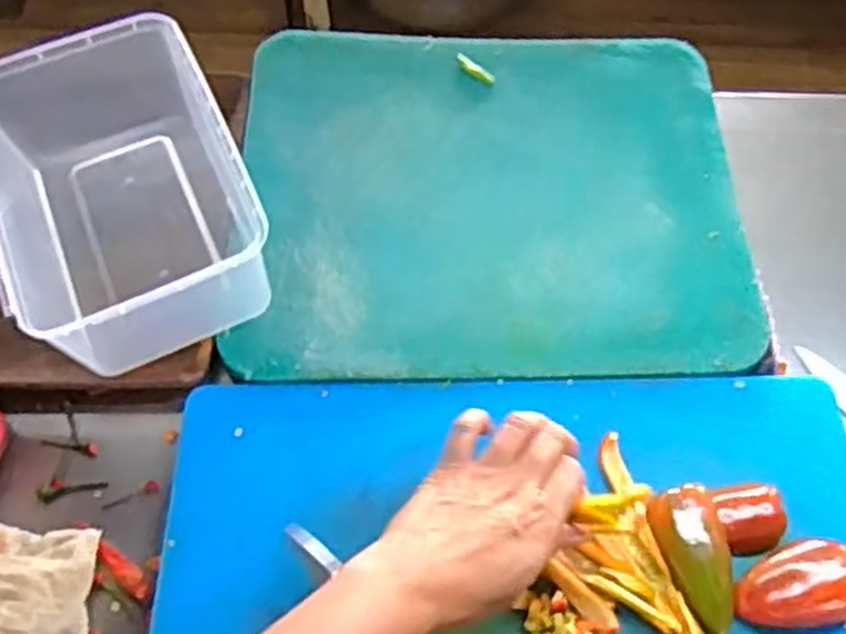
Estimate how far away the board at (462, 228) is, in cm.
69.7
